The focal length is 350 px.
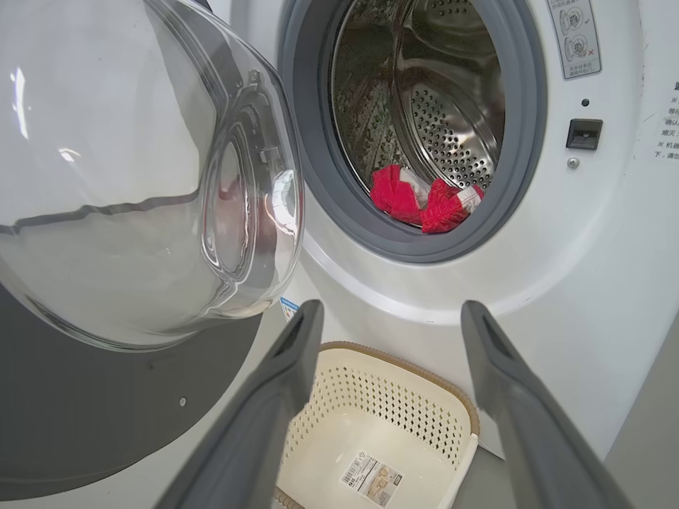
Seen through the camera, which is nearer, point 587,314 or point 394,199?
point 587,314

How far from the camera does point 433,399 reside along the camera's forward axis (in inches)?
19.16

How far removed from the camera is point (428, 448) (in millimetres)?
516

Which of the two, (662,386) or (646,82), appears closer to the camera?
(646,82)

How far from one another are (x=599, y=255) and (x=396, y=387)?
36.7 centimetres

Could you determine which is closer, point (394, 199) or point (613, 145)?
point (613, 145)

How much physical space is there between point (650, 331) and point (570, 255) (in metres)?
0.09

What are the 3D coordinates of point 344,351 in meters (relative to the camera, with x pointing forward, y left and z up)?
(0.573, -0.010, -0.159)

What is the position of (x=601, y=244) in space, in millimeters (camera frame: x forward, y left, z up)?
(254, -210, 8)

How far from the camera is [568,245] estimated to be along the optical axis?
28.5 centimetres

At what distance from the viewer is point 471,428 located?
409mm

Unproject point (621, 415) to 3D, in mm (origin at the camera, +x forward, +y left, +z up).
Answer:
(308, -278, -160)

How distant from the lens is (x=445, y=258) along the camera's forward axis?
0.41 m

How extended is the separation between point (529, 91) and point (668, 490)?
55.7 cm

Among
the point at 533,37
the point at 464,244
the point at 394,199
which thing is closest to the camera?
the point at 533,37

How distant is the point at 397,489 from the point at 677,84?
1.776 ft

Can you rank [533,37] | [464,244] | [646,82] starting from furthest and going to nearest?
[464,244] > [533,37] > [646,82]

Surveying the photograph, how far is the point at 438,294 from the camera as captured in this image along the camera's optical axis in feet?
1.43

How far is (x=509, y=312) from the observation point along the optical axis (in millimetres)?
346

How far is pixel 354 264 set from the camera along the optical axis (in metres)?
0.53

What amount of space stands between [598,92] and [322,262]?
0.42m

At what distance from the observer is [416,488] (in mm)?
474

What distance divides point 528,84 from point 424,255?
219 millimetres
